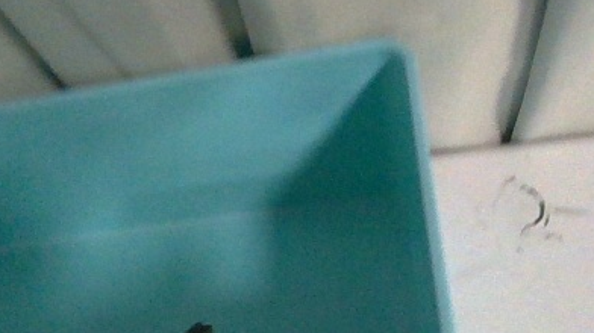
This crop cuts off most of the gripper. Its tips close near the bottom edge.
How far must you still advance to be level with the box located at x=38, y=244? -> Approximately 202 mm
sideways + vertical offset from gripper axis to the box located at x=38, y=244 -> Left by 173 mm / down by 124 mm
